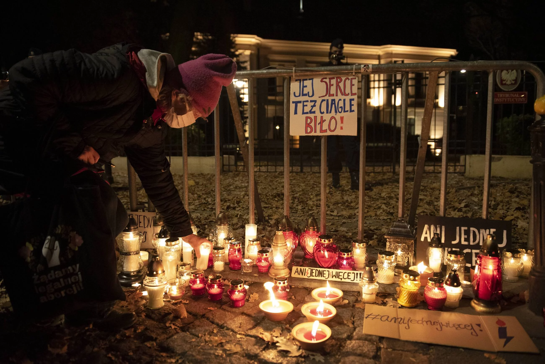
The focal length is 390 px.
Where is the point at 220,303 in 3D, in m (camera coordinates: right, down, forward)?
(-0.39, 0.91, 2.89)

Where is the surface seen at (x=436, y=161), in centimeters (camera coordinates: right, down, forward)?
(625, -78, 1474)

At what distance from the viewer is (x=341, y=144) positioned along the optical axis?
431 inches

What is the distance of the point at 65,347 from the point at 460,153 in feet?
54.1

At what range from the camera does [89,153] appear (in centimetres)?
225

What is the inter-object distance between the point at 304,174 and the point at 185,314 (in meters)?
9.32

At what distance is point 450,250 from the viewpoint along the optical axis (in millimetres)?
3047

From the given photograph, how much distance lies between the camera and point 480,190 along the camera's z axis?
26.5ft

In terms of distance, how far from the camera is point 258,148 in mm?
12758

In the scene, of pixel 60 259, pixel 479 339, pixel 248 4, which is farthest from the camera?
pixel 248 4

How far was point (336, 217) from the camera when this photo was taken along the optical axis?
5.91 meters

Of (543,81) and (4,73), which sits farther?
(4,73)

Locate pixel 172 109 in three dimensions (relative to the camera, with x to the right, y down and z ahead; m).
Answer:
(-0.60, -0.43, 2.32)

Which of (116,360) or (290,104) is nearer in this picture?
(116,360)

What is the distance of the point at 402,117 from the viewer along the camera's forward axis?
3.38 metres

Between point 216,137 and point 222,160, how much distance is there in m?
8.03

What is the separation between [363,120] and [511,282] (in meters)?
1.79

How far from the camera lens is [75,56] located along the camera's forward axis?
2.01 meters

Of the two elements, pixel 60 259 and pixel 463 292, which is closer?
pixel 60 259

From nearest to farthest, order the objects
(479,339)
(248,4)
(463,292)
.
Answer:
1. (479,339)
2. (463,292)
3. (248,4)

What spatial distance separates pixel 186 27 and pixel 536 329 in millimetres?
11306

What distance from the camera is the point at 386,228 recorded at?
5102 millimetres

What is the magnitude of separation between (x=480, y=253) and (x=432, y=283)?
426 millimetres
